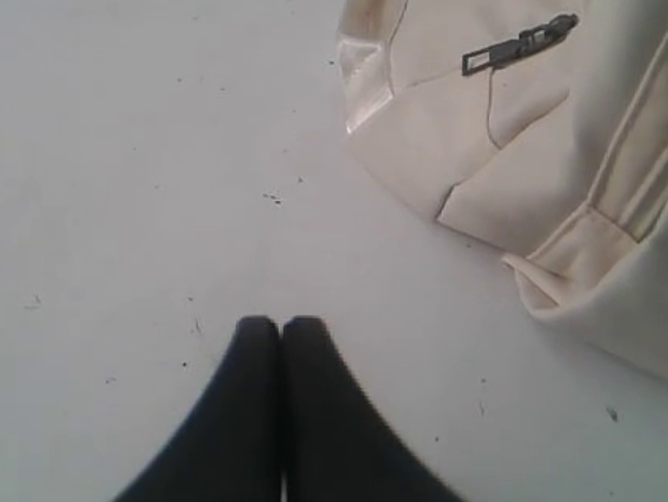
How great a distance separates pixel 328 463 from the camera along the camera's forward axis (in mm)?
80

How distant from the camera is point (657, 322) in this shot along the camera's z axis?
9.14 inches

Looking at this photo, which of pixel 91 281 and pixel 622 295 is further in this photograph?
pixel 91 281

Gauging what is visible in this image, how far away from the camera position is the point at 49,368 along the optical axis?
273mm

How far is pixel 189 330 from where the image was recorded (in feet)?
0.93

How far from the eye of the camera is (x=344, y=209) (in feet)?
1.05

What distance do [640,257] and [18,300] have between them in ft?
0.70

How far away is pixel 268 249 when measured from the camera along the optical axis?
1.007 ft

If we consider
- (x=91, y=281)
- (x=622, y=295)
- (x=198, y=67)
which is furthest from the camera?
(x=198, y=67)

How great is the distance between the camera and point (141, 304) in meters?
0.29

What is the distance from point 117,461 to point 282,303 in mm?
79

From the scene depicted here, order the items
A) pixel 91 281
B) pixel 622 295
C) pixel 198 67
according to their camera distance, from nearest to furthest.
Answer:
1. pixel 622 295
2. pixel 91 281
3. pixel 198 67

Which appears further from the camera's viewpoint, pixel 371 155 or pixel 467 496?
pixel 371 155

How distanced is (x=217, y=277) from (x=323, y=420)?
214 millimetres

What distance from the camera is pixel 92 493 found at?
0.25 m

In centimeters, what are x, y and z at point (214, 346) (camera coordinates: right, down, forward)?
(-4.2, 3.4, 27.9)

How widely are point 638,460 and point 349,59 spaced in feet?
0.63

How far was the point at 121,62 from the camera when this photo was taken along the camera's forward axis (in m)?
0.38

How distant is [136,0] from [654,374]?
0.32 m

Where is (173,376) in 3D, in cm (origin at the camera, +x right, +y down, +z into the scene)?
(-5.6, 4.3, 27.2)

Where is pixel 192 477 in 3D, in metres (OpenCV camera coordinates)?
(-0.014, 0.021, 0.077)

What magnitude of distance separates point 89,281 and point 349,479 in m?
0.24
